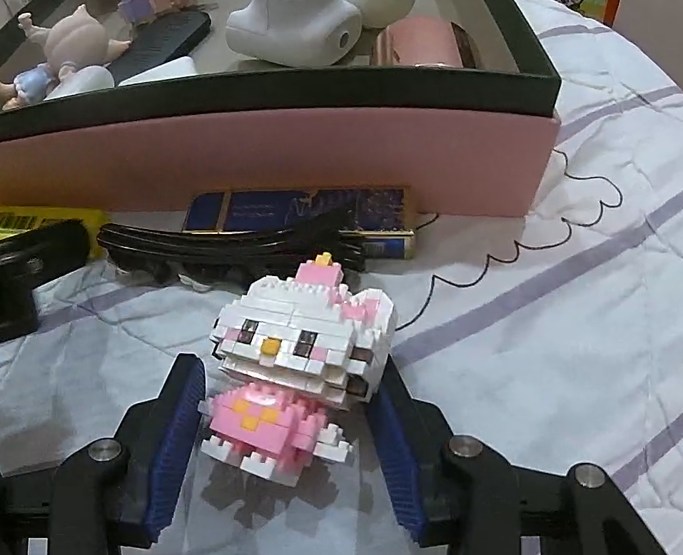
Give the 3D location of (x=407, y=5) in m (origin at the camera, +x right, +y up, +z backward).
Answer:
(0.039, 0.141, -0.198)

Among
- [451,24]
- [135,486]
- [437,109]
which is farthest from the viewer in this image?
[451,24]

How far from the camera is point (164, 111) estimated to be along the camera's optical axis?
12.4 centimetres

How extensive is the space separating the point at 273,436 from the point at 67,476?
4.5 centimetres

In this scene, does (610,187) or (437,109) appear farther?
(610,187)

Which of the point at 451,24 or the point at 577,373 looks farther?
the point at 451,24

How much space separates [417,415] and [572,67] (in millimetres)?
213

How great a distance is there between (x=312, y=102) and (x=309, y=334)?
0.068m

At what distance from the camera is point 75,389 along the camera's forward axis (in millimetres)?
125

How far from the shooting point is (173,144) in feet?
0.441

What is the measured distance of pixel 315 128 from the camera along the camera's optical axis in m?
0.128

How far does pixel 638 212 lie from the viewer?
15.1 centimetres

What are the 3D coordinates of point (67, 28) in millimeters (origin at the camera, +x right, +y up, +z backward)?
(-147, 138, -179)

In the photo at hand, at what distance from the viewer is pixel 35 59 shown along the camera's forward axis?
0.213m

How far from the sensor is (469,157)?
0.436ft

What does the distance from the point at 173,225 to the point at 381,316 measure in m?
0.097

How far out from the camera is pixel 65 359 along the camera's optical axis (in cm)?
13.2

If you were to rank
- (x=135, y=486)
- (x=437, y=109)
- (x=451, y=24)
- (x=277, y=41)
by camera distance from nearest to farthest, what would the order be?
(x=135, y=486)
(x=437, y=109)
(x=451, y=24)
(x=277, y=41)

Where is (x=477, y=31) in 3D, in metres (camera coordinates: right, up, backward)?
(0.071, 0.118, -0.185)

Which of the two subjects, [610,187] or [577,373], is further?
[610,187]

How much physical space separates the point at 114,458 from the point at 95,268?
10.5cm

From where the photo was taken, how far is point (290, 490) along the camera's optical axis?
0.360 ft

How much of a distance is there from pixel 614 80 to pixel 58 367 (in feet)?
0.982
